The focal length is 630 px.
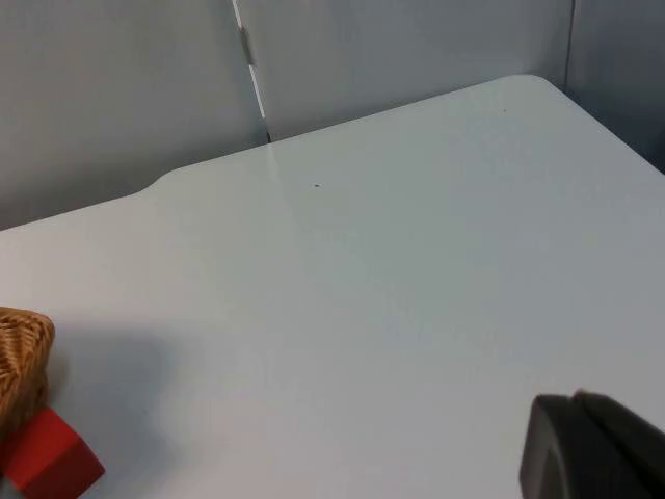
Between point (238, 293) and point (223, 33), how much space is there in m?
0.308

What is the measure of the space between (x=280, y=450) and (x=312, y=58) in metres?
0.478

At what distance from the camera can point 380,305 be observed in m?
0.554

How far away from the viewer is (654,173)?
2.056 feet

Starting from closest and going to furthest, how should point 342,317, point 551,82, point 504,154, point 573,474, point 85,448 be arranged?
point 573,474 → point 85,448 → point 342,317 → point 504,154 → point 551,82

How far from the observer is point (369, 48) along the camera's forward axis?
758mm

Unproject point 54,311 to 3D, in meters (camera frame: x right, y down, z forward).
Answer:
(-0.267, 0.042, 0.617)

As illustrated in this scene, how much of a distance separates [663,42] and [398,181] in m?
0.394

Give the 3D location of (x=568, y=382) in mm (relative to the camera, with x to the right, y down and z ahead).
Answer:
(173, 83, 465)

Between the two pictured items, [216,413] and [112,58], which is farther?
[112,58]

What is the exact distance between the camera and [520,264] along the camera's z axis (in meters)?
0.563

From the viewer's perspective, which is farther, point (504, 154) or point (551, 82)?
point (551, 82)

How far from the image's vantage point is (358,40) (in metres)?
0.748

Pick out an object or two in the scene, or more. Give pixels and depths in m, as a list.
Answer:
- basket (21, 355): 0.510 m
- cube (47, 462): 0.431 m

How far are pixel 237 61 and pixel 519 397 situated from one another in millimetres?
493

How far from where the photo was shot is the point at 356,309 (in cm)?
55.5

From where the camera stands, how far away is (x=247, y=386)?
511mm

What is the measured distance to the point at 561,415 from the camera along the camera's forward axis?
108mm
